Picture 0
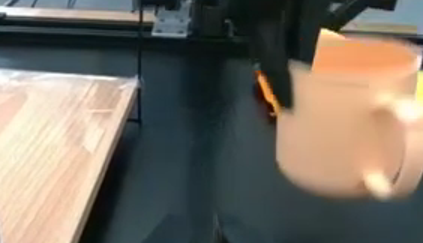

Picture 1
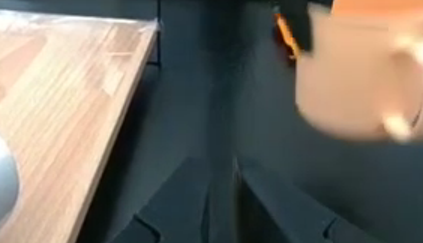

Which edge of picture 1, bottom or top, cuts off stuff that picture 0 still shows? Top
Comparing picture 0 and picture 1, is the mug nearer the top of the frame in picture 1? Yes
